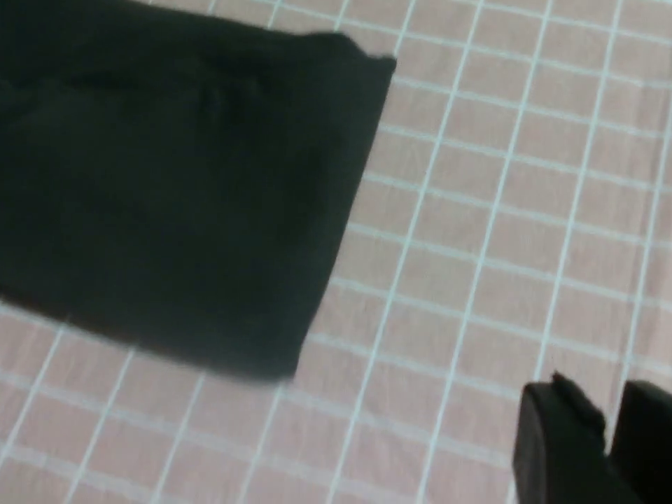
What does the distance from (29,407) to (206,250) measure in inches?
5.67

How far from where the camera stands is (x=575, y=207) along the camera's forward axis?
41.1 centimetres

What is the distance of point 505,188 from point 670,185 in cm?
10.5

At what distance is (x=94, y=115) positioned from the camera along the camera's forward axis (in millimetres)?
418

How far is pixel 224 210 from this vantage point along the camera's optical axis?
0.40 metres

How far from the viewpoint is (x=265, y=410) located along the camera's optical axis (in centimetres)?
38.1

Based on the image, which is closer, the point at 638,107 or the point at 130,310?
the point at 130,310

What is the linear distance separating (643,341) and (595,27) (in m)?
0.23

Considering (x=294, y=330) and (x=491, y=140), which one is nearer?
(x=294, y=330)

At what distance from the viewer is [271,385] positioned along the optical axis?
38.6 centimetres

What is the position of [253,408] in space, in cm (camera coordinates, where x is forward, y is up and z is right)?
(38.2, -9.4, -4.9)

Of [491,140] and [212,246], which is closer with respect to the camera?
[212,246]

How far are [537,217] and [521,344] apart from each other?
0.280 ft

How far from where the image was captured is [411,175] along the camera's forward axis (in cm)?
42.8

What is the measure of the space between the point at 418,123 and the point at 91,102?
0.715ft

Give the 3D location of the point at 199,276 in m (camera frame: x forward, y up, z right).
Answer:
(0.381, -0.015, -0.081)

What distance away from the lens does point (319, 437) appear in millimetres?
373

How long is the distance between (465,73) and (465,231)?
4.75 inches

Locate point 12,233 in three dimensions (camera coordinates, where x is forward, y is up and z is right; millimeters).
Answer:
(392, 11, -196)

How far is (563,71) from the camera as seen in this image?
1.463ft

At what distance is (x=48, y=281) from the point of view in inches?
15.11
